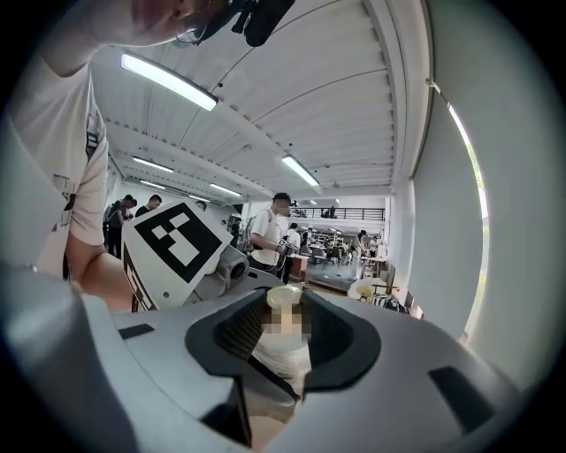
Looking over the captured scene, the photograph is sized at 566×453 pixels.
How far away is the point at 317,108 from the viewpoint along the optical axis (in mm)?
1359

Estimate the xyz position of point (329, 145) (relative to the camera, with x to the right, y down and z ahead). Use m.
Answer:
(0.787, -1.378, 2.053)

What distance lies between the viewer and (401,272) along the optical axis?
1683 mm

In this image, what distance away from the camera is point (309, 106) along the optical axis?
135.0 centimetres

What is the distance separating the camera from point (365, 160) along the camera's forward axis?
2.213m

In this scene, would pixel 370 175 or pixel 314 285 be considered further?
pixel 314 285

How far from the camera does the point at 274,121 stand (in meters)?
1.696

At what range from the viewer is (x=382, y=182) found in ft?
9.301

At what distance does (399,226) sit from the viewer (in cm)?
206.1

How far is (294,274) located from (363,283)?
201.0cm

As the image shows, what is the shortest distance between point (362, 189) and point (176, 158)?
5.247 meters

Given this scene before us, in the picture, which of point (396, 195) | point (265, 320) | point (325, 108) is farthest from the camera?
point (396, 195)

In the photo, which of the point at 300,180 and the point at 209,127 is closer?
the point at 209,127

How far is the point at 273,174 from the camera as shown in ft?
11.804

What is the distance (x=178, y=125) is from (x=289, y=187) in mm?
3411

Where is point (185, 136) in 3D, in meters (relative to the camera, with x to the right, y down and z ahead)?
(-2.007, -1.796, 2.052)

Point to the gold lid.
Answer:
[283, 298]

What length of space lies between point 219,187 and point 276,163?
248.8 cm
